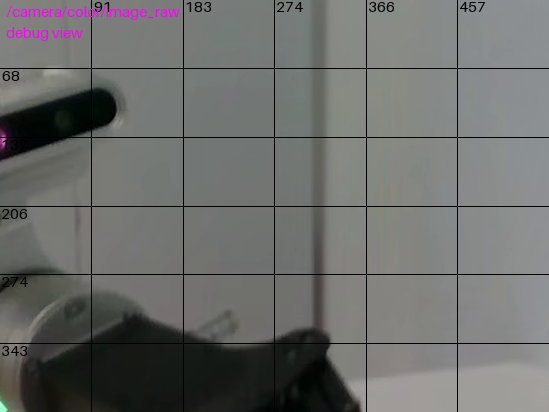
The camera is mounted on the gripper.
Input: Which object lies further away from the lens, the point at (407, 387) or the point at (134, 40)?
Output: the point at (134, 40)
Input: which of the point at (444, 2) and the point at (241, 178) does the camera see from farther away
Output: the point at (241, 178)
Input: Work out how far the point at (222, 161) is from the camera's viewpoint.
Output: 46 inches
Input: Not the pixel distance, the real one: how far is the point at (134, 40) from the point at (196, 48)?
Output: 3 inches
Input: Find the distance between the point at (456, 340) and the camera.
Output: 33 inches
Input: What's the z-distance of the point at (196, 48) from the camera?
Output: 45 inches
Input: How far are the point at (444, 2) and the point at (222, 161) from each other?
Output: 18 inches
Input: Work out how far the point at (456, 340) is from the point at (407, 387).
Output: 5 inches
